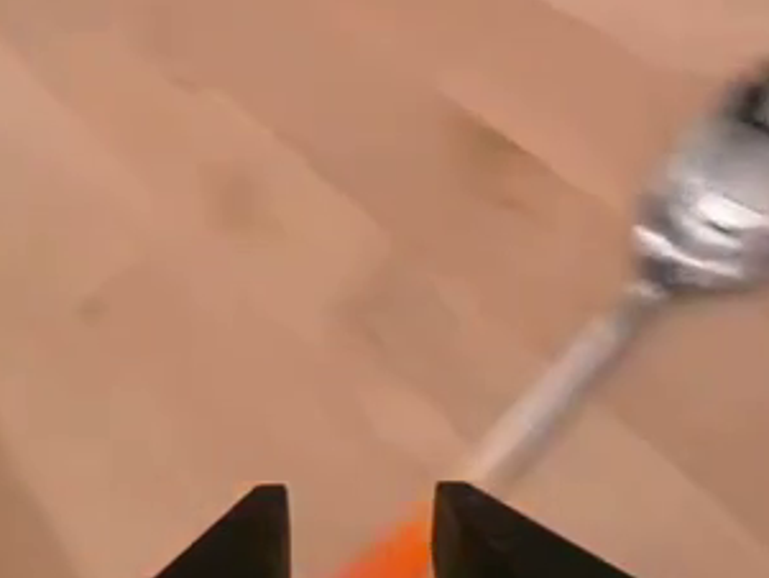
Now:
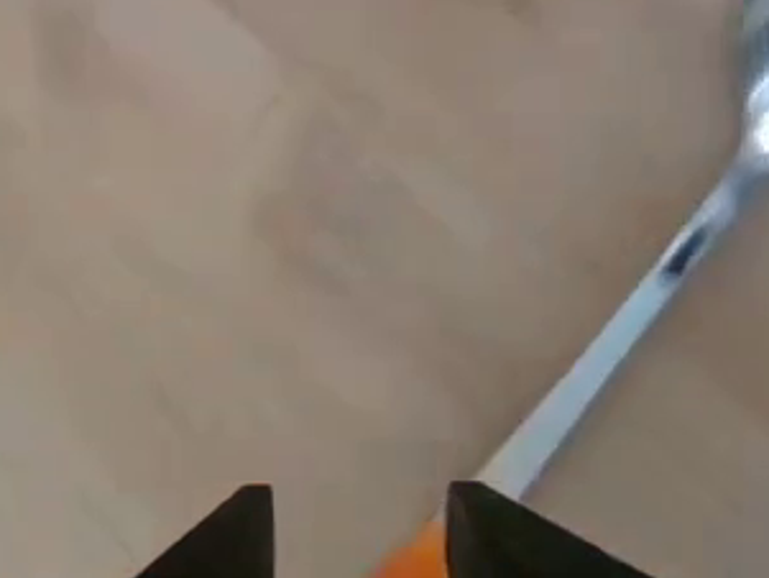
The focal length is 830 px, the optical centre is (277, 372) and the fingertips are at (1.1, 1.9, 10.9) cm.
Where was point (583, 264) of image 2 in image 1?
[544, 351]
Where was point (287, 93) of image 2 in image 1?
[372, 236]
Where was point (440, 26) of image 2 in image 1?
[465, 211]
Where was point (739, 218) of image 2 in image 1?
[643, 324]
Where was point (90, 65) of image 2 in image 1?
[244, 209]
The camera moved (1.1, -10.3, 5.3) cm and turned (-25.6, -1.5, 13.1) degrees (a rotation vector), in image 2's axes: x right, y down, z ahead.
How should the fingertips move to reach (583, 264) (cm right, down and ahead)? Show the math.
Match in image 1: (544, 351)
Lens distortion: small
Without the rotation = (544, 351) rotated by (25.6, 1.5, -13.1) degrees = (548, -128)
Parallax in y = -128 - 264 = -392 px
Pixels from centre = -128 - 372 = -500 px
Depth = (focal length · move down - pixels from centre · move ahead) / parallax = (830 · (-10.3) - (-500) · 5.3) / (-392) = (-8549 - (-2650)) / (-392) = -5899 / (-392) = 15.0 cm
Right of the camera = (x - centre x) · depth / focal length = (583 - 277) · 15.0 / 830 = 5.5 cm
Down from the camera = (y - centre y) · depth / focal length = (264 - 372) · 15.0 / 830 = -2.0 cm
From the fingertips = (right, down, depth) - fingertips = (5.5, -2.0, 15.0) - (1.1, 1.9, 10.9) = (4.4, -3.9, 4.1) cm
Between the fingers? no
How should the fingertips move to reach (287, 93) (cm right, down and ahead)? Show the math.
Match in image 1: (372, 236)
Lens distortion: small
Without the rotation = (372, 236) rotated by (25.6, 1.5, -13.1) degrees = (327, -232)
Parallax in y = -232 - 93 = -325 px
Pixels from centre = -232 - 372 = -604 px
Depth = (focal length · move down - pixels from centre · move ahead) / parallax = (830 · (-10.3) - (-604) · 5.3) / (-325) = (-8549 - (-3201.2)) / (-325) = -5347.8 / (-325) = 16.5 cm
Right of the camera = (x - centre x) · depth / focal length = (287 - 277) · 16.5 / 830 = 0.2 cm
Down from the camera = (y - centre y) · depth / focal length = (93 - 372) · 16.5 / 830 = -5.5 cm
From the fingertips = (right, down, depth) - fingertips = (0.2, -5.5, 16.5) - (1.1, 1.9, 10.9) = (-0.9, -7.4, 5.6) cm
Between the fingers? no
